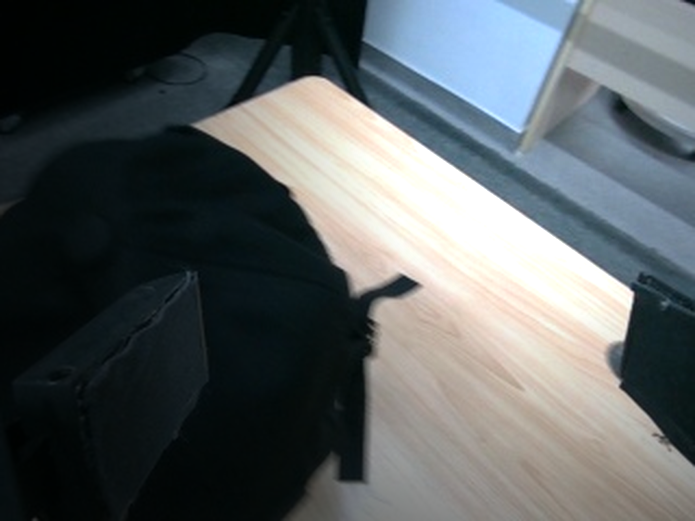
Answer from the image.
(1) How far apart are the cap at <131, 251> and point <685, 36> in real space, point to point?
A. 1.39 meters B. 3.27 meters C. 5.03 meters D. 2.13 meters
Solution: A
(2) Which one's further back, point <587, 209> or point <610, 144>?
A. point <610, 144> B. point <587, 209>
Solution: A
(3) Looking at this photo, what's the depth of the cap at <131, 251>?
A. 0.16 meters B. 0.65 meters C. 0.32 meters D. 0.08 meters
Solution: A
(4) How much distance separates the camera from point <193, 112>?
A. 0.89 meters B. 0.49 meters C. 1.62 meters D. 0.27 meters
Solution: C
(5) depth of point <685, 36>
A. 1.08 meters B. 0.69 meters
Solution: A
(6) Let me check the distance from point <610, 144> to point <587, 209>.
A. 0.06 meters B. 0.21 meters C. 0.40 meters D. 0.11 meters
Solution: C
